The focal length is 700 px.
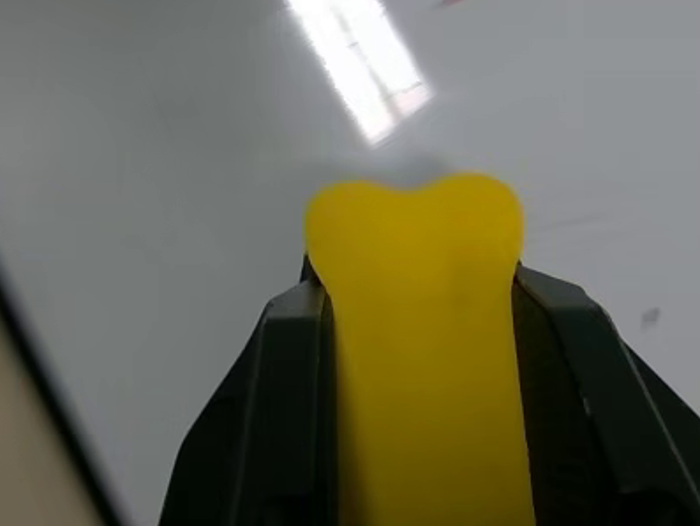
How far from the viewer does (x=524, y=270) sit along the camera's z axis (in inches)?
3.78

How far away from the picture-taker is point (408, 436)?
0.086 m

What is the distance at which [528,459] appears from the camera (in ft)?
0.275

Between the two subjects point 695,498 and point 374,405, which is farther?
point 374,405

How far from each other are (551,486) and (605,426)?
0.044 ft

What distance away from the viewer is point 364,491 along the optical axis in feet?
0.272

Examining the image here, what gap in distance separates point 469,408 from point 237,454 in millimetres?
33

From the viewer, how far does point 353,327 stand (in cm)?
9.0

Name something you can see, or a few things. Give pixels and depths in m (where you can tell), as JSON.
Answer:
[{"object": "board", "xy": [674, 78]}, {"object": "eraser", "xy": [422, 343], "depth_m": 0.089}]

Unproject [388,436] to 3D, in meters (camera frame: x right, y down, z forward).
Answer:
(0.005, 0.021, 0.086)

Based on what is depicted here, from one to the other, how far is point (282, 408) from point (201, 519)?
0.013m

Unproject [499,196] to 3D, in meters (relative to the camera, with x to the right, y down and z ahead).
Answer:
(0.022, -0.010, 0.100)

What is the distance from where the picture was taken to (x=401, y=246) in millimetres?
92

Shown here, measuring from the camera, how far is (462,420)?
3.39 inches

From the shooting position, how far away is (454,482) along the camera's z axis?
83 millimetres

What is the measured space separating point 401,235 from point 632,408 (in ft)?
0.121

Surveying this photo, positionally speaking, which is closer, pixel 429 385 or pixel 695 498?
pixel 695 498
